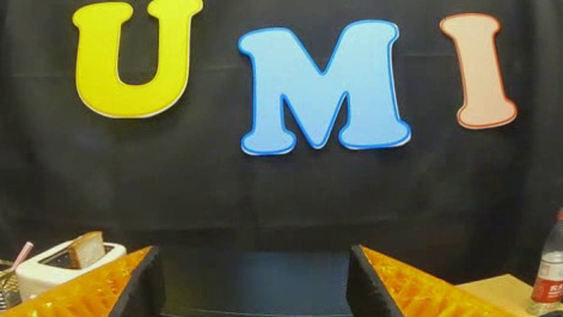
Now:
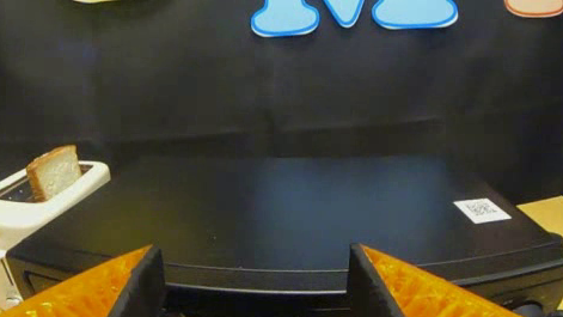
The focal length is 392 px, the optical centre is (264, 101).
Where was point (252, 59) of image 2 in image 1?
[242, 172]
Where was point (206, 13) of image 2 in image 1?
[206, 133]
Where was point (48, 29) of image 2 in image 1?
[76, 132]
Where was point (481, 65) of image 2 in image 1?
[433, 172]
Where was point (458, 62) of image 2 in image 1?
[412, 172]
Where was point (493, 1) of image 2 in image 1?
[447, 117]
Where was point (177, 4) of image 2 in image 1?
[183, 124]
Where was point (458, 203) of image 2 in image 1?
hidden
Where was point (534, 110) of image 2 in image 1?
[485, 206]
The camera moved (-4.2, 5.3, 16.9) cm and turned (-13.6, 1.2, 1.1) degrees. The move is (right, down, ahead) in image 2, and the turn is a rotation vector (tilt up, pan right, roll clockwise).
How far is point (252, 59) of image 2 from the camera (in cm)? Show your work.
In image 1: (242, 172)
Lens distortion: too large to triangulate
Depth by eye ≈ 62.4 cm
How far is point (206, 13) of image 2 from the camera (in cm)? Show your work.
In image 1: (206, 133)
Lens distortion: too large to triangulate
Depth by eye ≈ 61.9 cm
